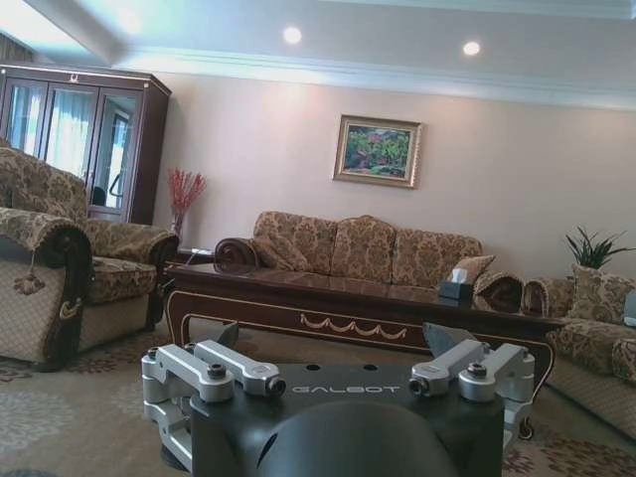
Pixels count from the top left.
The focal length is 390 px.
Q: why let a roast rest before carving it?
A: Resting lets the juices settle back into the meat so fewer run out when you cut it.
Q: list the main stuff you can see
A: Patterned sofas and armchairs, a dark wood coffee table, a tissue box, a glass-door cabinet, a framed picture, red branches in a vase, a green plant and the gripper.
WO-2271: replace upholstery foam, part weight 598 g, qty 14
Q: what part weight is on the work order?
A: 598 g
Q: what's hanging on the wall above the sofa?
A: a framed painting
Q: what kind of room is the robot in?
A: It's in a living room with a patterned carpet.
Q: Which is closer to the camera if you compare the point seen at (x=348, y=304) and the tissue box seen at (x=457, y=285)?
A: the point seen at (x=348, y=304)
